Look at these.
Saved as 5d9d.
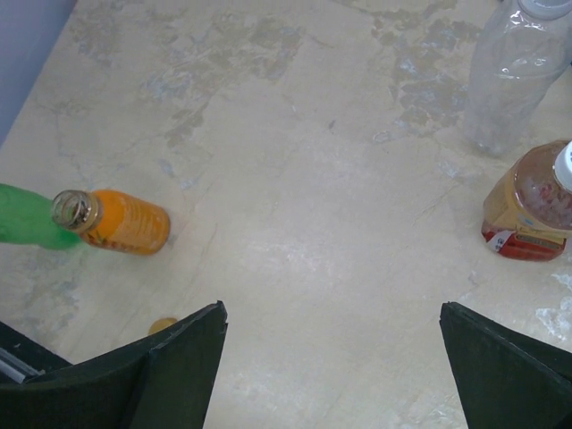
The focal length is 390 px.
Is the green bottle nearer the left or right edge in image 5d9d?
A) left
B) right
A

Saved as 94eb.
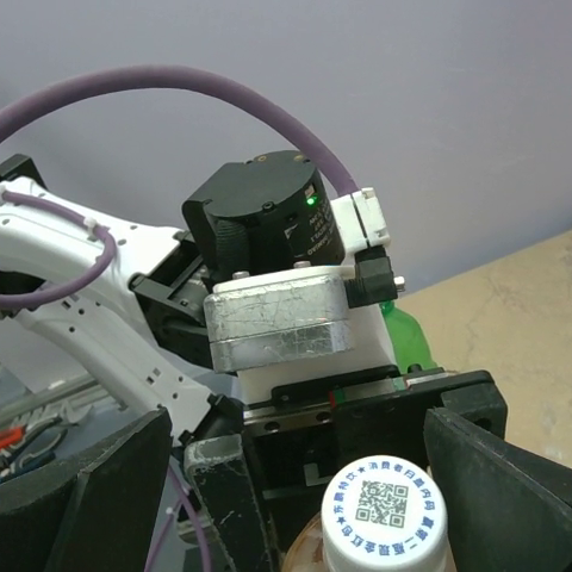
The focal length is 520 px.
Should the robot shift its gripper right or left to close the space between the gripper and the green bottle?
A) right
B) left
A

